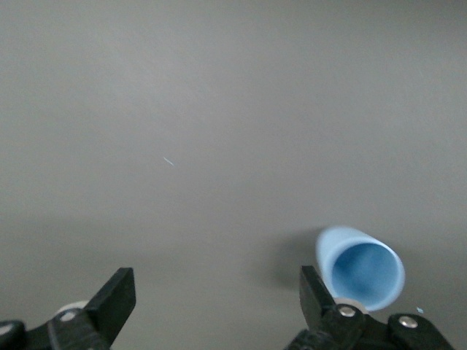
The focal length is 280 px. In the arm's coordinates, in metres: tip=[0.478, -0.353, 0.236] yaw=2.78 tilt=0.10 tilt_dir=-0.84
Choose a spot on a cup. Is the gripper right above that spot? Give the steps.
Cup: pixel (362, 270)
Going straight down, the gripper lands at: (244, 214)
Error right in the image ≈ 0.151 m
Error up in the image ≈ -0.065 m
Image right, in the arm's axes = (cos(yaw), sin(yaw)) = (cos(2.78), sin(2.78)) = (-0.935, 0.354)
Image up, in the arm's axes = (-sin(yaw), cos(yaw)) = (-0.354, -0.935)
Move = error right × image right + error up × image up = 0.151 × (-0.935, 0.354) + (-0.065) × (-0.354, -0.935) = (-0.118, 0.114) m
Goal = tip + move = (0.478, -0.353) + (-0.118, 0.114) = (0.360, -0.239) m
Distance to move = √((-0.118)² + 0.114²) = 0.164 m
Lined up (within 0.02 m)? 0.164 ≥ 0.02, so no
